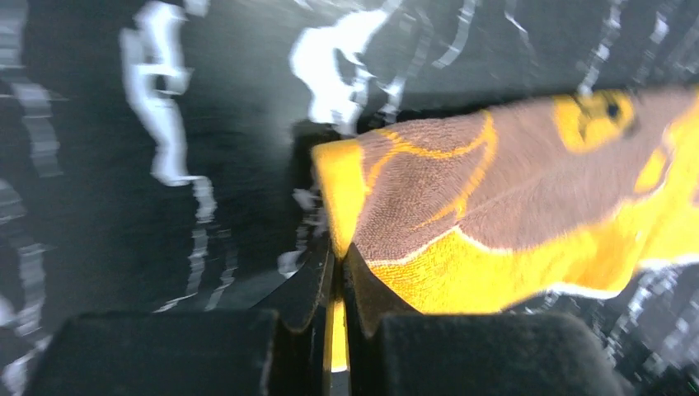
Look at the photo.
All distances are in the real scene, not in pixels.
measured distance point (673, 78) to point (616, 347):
11.7 inches
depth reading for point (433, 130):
5.4 inches
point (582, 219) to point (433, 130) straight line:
4.8 inches
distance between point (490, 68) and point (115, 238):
5.9 inches
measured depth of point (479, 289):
7.2 inches
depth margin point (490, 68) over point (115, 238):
0.9 inches
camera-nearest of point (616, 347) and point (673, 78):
Point (673, 78)
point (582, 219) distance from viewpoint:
7.8 inches
